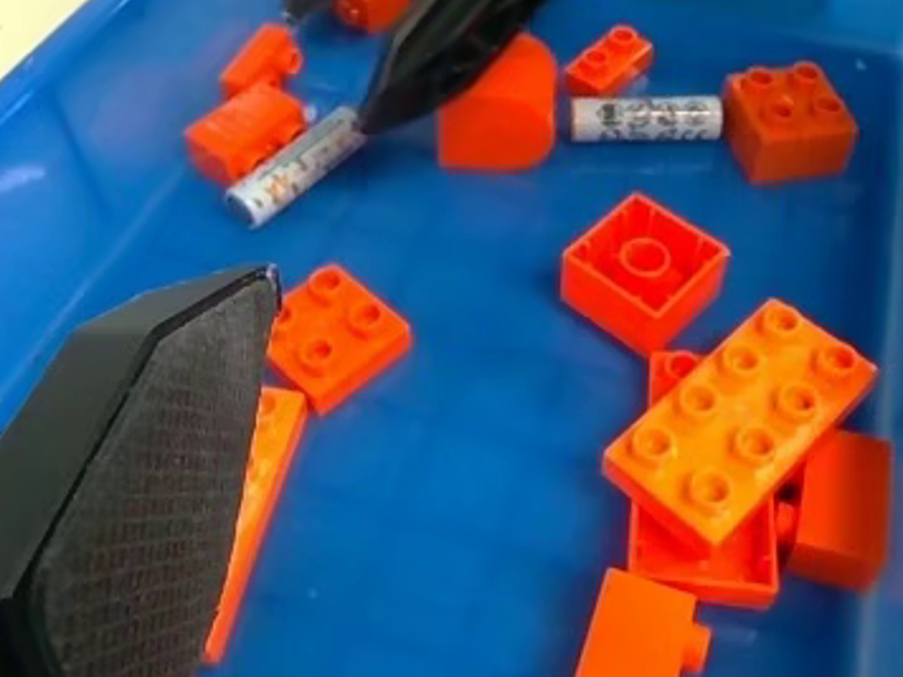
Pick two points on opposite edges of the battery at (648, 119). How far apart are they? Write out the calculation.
True size ~ 4.5 cm
Edges: (571, 119), (721, 119)
Size in the image = 721 - 571 = 150 px
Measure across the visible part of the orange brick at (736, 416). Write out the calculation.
True size ~ 2.8 cm
Edges: (694, 374), (790, 471)
Size in the image = sqrt((790 - 694)**2 + (471 - 374)**2) = 136 px
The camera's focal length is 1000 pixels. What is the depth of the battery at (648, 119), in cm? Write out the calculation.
Distance = focal length * true size / size in the image = 1000 * 4.5 / 150 = 30.0 cm
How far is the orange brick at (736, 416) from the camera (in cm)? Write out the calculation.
Distance = focal length * true size / size in the image = 1000 * 2.8 / 136 = 20.6 cm
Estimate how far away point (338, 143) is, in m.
0.29
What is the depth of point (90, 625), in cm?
6.2
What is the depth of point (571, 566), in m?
0.21
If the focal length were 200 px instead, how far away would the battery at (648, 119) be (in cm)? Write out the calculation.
Distance = focal length * true size / size in the image = 200 * 4.5 / 150 = 6.0 cm
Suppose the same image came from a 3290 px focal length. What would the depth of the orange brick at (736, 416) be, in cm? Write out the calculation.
Distance = focal length * true size / size in the image = 3290 * 2.8 / 136 = 67.7 cm
